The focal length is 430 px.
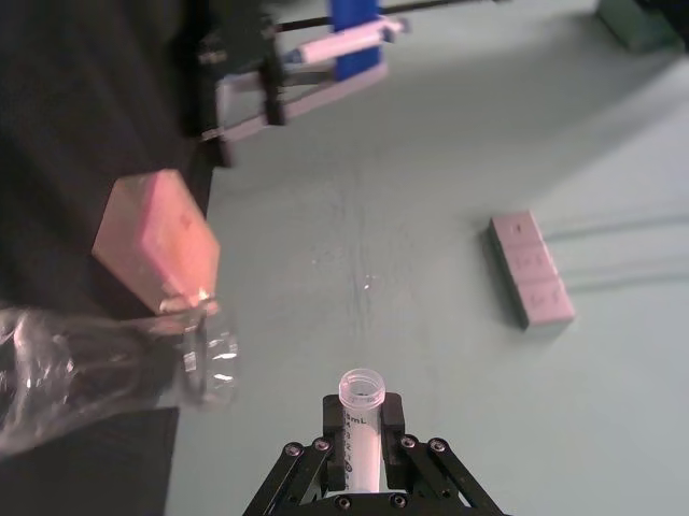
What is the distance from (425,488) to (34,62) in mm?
353

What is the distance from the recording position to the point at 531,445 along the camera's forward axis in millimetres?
683

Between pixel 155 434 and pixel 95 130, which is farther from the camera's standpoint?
pixel 155 434

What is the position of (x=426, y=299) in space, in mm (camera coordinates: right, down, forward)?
(167, 81, 845)

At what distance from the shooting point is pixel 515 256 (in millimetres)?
835

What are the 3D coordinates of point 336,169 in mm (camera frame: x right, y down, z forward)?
(-17, -222, 1053)

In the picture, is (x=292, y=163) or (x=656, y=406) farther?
(x=292, y=163)

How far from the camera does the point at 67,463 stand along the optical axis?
0.911 feet

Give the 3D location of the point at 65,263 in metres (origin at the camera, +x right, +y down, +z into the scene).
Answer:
(-0.196, 0.004, 0.297)

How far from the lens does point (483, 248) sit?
0.889 meters

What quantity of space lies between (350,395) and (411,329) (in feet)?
2.237

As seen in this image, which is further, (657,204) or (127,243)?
(657,204)

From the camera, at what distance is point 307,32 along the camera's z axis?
1.372 m

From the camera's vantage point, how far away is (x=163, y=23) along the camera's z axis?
19.67 inches

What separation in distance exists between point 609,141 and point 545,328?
1.783 feet

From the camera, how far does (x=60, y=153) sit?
0.998 feet

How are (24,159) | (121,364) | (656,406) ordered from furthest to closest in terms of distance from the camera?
(656,406) → (24,159) → (121,364)

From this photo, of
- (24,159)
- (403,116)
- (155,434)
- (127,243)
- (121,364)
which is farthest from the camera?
(403,116)

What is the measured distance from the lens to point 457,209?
37.41 inches

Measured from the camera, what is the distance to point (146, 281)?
14.27 inches

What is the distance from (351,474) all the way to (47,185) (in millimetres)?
280

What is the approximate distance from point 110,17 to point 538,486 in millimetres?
819

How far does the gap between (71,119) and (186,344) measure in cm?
26.9
